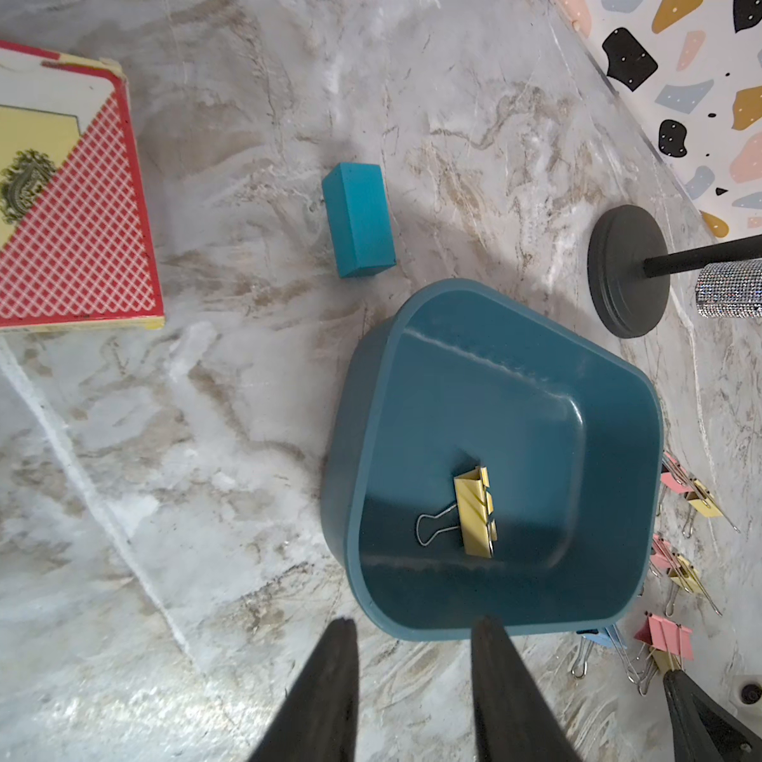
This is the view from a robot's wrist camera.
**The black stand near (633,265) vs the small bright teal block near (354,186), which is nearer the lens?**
small bright teal block

